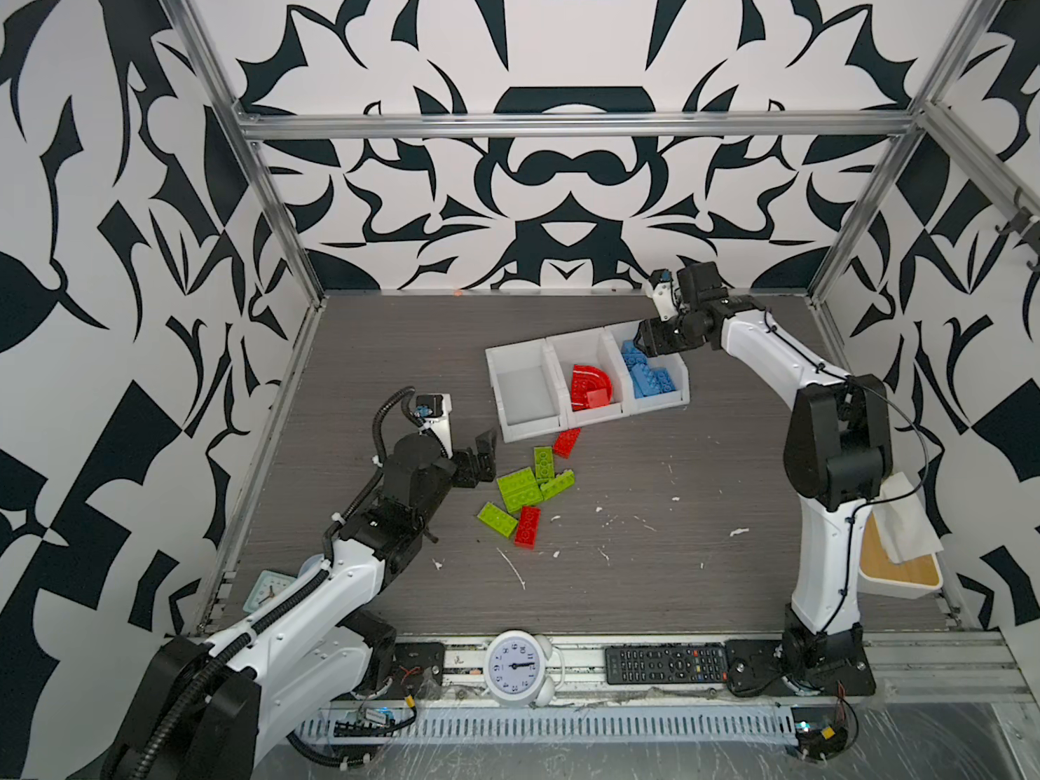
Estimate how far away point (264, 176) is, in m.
1.03
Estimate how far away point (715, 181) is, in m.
1.07
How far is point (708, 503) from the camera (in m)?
0.95
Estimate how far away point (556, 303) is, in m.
1.25
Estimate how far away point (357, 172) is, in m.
1.04
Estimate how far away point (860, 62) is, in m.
0.89
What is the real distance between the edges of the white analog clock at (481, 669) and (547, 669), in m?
0.09
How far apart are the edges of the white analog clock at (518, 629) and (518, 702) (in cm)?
8.7
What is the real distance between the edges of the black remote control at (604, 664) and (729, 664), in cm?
18.0
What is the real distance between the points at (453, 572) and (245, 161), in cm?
83.1
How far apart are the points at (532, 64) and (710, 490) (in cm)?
79.5
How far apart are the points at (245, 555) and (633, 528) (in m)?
0.65
